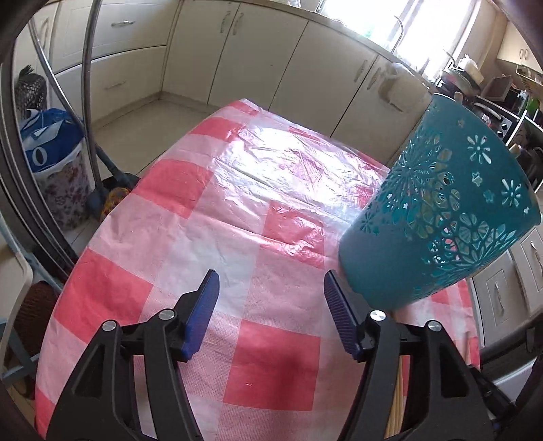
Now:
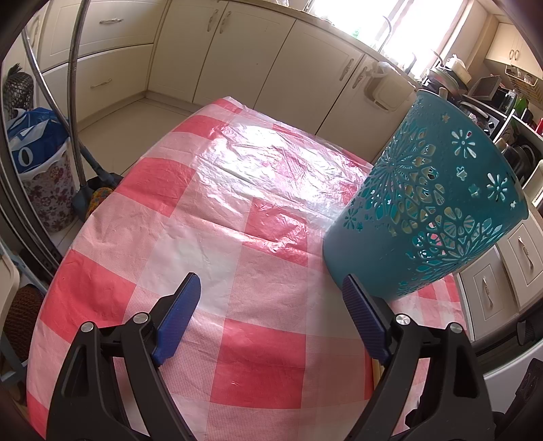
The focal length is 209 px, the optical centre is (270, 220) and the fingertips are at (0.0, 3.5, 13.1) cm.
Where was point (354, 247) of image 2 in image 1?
[370, 251]
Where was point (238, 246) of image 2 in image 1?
[255, 248]
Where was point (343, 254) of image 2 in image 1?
[359, 258]
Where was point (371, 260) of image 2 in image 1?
[386, 264]
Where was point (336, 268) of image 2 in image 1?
[352, 272]
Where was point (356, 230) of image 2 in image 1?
[372, 234]
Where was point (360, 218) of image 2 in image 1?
[377, 222]
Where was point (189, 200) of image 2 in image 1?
[207, 202]
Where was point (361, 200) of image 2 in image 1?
[378, 205]
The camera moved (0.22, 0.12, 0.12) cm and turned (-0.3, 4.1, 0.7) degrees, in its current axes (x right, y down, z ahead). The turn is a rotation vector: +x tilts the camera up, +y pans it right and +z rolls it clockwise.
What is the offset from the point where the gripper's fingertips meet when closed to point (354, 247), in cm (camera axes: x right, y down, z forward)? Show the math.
Match in image 1: (370, 251)
Lens distortion: small
Corrected for the turn = (370, 251) rotated by (0.3, -4.1, -0.7) degrees = (352, 248)
Parallax in x = 352 - 354 = -2 px, too small to triangulate
Depth ≈ 14.9 cm
Right of the camera ≈ 6.4 cm
Down from the camera ≈ 2.0 cm
Offset = (right, down, depth) - fingertips = (6.4, 2.0, 14.9) - (0.0, 3.5, 13.1) = (6.4, -1.5, 1.8) cm
Is that point where the fingertips would close? no
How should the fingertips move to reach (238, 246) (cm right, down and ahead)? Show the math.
Match in image 1: (255, 248)
Lens distortion: small
Corrected for the turn = (255, 248) rotated by (0.3, -4.1, -0.7) degrees = (240, 247)
Parallax in x = 240 - 238 = 2 px, too small to triangulate
Depth ≈ 15.1 cm
Right of the camera = (x - centre x) × depth / focal length = (238 - 270) × 15.1 / 209 = -2.3 cm
Down from the camera = (y - centre y) × depth / focal length = (246 - 220) × 15.1 / 209 = 1.9 cm
Offset = (right, down, depth) - fingertips = (-2.3, 1.9, 15.1) - (0.0, 3.5, 13.1) = (-2.3, -1.6, 2.0) cm
Is that point where the fingertips would close? no
